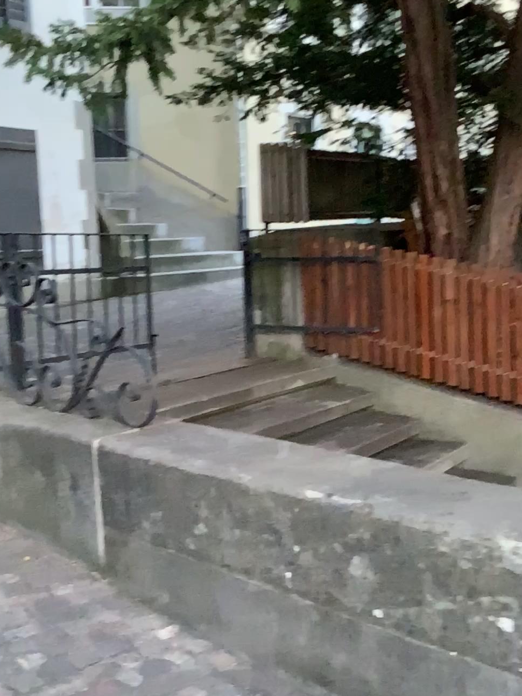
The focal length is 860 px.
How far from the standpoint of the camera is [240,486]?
8.97ft

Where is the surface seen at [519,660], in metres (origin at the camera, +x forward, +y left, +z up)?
(2.09, -0.63, -0.77)

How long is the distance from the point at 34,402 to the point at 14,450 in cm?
25

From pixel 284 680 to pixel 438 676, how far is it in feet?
1.91

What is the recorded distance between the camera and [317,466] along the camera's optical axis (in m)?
2.76

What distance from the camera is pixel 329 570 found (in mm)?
2516

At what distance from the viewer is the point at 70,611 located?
306cm

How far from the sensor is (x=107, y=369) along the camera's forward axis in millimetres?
3570

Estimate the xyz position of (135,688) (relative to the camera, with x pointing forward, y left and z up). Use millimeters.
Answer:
(2614, 380, -1034)

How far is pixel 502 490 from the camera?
242cm

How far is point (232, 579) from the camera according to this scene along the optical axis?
2822mm

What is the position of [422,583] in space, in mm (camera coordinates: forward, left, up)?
(2286, -431, -631)

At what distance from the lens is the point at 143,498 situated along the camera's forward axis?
3.13m

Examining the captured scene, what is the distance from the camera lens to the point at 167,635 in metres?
2.92
